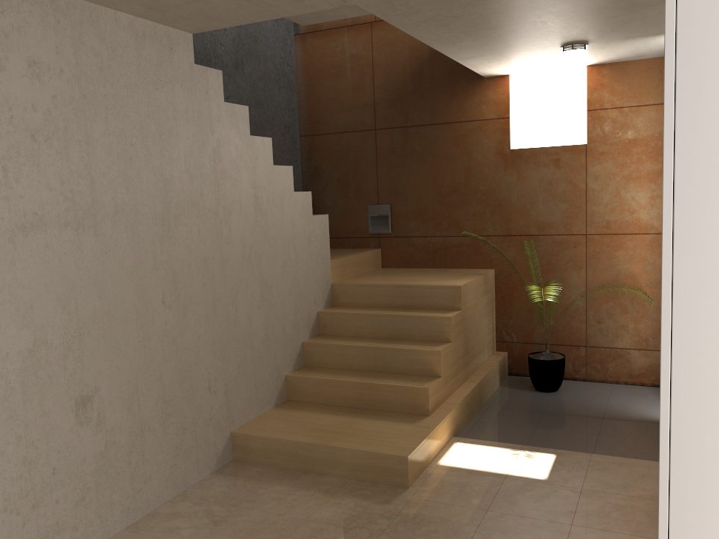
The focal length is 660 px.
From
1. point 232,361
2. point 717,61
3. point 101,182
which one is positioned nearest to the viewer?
point 717,61

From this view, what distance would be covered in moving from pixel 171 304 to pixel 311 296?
4.95ft

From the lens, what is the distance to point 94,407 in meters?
3.03

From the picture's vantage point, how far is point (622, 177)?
5100 mm

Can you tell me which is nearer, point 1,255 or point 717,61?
point 717,61

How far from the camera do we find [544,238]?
5406 mm

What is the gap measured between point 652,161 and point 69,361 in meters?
4.27

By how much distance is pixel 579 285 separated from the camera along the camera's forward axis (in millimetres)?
5332

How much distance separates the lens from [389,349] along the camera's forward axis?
14.6 ft

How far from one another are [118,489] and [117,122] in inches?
69.7

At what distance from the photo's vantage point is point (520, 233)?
18.0 ft

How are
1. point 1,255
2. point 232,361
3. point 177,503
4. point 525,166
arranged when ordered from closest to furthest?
point 1,255 < point 177,503 < point 232,361 < point 525,166

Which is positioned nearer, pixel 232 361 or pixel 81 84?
pixel 81 84

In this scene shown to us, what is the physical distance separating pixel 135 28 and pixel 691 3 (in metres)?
2.70

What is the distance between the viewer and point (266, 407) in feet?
14.2

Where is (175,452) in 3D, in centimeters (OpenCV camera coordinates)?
(-99, 99, 353)

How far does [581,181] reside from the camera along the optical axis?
5229 millimetres

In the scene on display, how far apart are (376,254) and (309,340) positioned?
1.44 m

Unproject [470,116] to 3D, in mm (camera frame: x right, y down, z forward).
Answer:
(938, -1290, 5541)

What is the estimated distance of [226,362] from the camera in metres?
3.94

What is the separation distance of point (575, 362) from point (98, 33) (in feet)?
13.9

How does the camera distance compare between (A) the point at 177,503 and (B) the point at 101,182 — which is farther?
(A) the point at 177,503

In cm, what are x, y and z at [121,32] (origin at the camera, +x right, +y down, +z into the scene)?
(-115, -114, 317)
